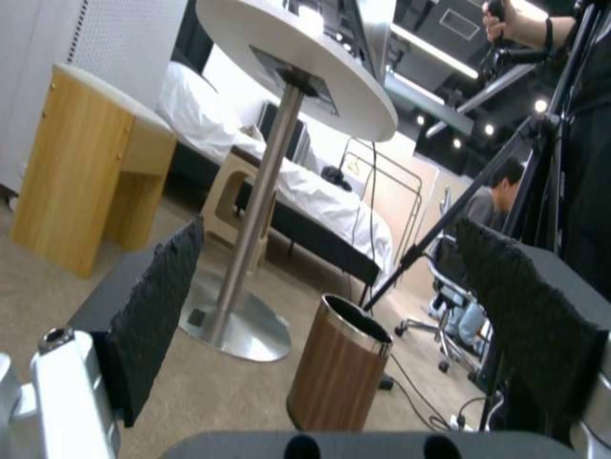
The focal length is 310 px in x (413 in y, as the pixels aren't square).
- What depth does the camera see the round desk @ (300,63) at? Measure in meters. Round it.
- 0.95 meters.
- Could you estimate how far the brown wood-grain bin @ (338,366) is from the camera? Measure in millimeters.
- 773 millimeters.
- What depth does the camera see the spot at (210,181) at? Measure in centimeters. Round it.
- 228 centimeters.
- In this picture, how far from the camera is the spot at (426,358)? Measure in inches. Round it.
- 83 inches.
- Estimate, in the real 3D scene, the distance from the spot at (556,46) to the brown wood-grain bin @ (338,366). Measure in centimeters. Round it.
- 113 centimeters.
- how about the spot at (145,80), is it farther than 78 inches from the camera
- Nope.
